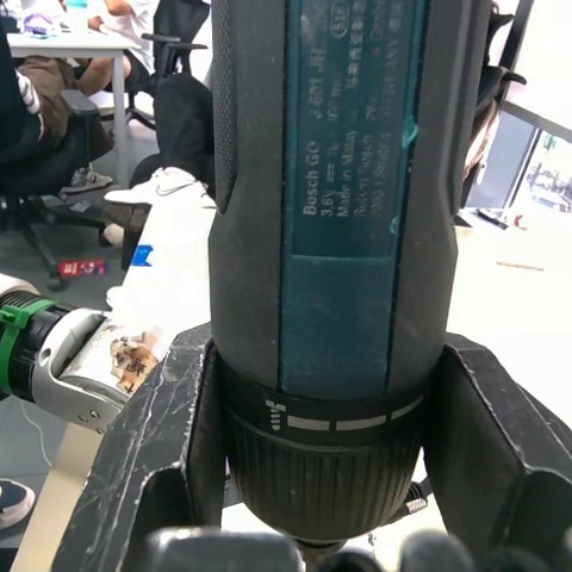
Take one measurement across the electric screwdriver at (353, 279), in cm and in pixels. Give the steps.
Physical span ≈ 3.6 cm
Opposite edges: (211, 278), (451, 280)
Span in pixels = sqrt((451 - 211)^2 + (280 - 278)^2) = 240 px
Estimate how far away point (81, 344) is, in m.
0.242
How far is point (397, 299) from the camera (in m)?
0.061
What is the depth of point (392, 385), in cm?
6.7
